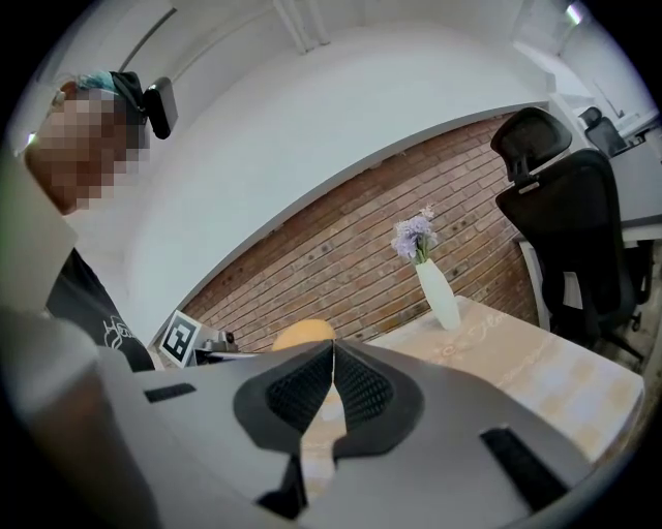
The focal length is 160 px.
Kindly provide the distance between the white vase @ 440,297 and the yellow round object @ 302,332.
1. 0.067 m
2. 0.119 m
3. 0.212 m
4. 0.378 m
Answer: 4
